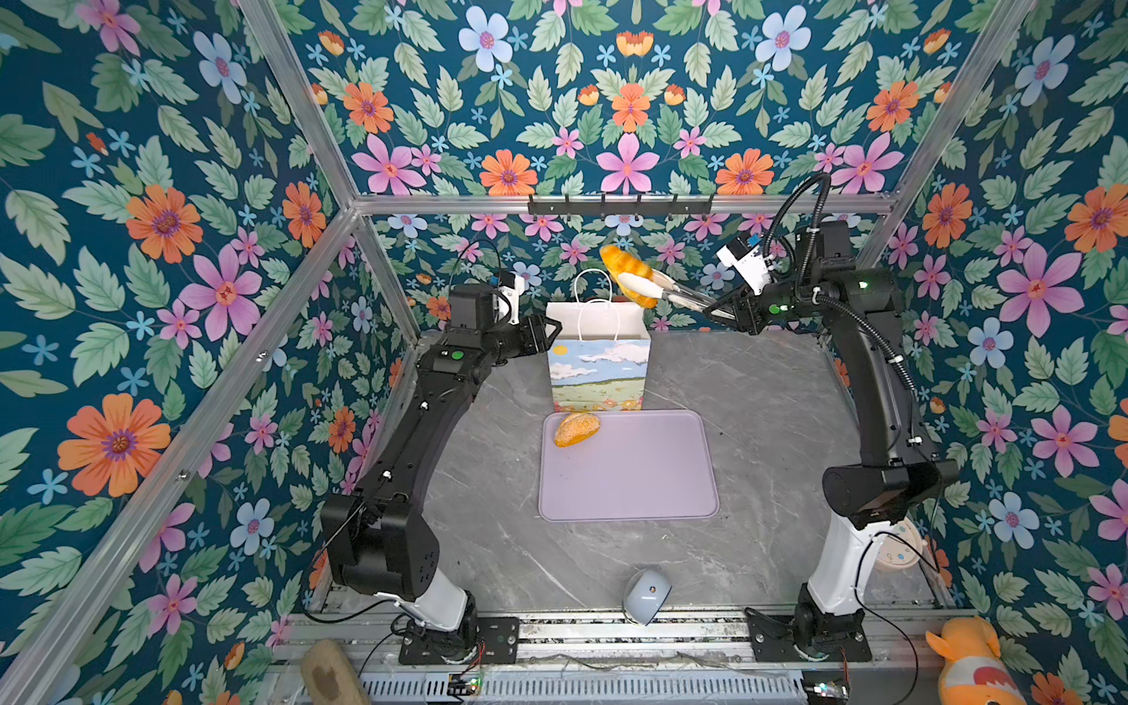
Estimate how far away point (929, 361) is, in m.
0.889
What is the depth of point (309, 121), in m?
0.812
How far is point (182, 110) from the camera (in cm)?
59.0
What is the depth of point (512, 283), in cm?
72.6
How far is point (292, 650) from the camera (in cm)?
76.5
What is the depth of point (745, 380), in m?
1.124
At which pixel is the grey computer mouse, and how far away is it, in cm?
(645, 592), 72.7 cm
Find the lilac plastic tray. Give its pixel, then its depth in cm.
(631, 468), 98.6 cm
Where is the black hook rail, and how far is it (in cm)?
(603, 208), 93.9 cm
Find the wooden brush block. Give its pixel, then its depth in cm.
(328, 675), 70.0 cm
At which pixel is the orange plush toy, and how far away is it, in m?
(974, 673), 0.656 m
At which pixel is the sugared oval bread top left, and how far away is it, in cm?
(573, 429), 97.8 cm
